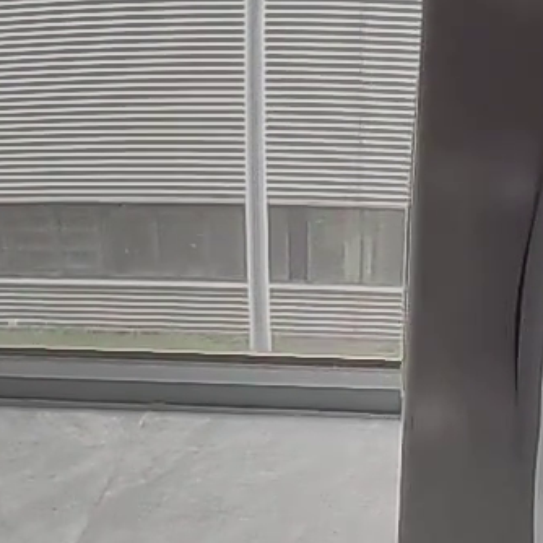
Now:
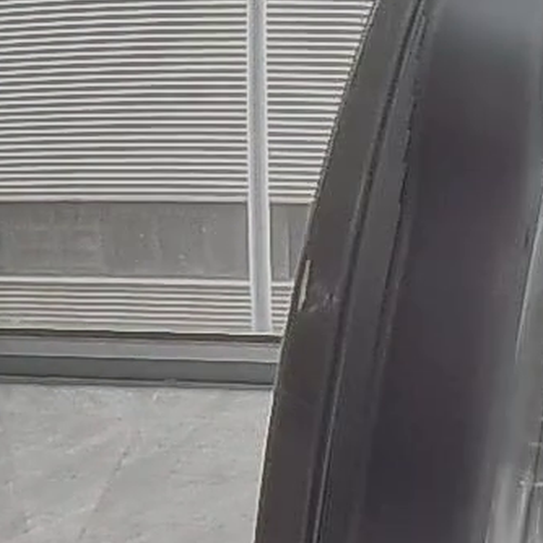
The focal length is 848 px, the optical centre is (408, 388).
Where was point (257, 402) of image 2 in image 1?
[248, 427]
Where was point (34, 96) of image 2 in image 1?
[28, 96]
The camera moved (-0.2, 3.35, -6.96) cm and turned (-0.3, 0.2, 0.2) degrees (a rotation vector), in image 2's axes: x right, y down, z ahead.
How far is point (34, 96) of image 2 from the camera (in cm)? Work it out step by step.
Same point in image 1: (28, 96)
Lens distortion: too large to triangulate
Depth by eye ≈ 124.9 cm
